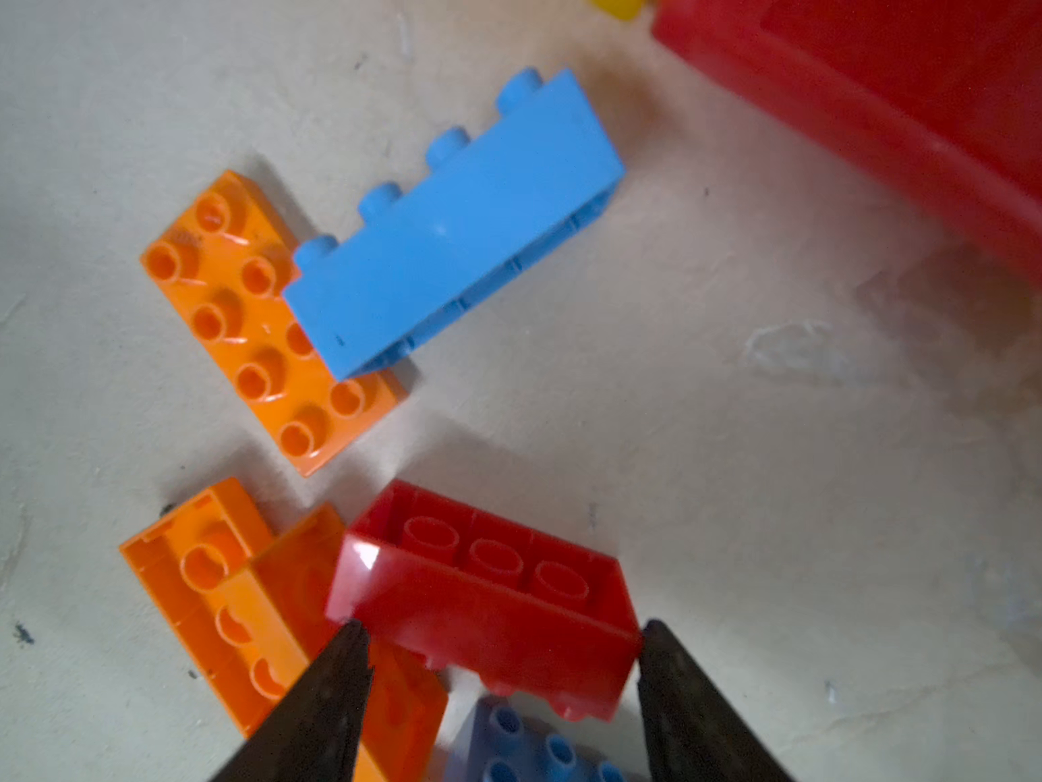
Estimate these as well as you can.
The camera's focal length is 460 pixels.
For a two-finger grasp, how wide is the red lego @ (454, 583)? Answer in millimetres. 33 millimetres.
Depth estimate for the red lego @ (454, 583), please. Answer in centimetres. 9.2 centimetres.
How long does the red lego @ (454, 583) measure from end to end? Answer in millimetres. 63 millimetres.
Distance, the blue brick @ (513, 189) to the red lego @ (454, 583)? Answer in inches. 2.8 inches.
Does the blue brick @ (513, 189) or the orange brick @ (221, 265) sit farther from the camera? The orange brick.
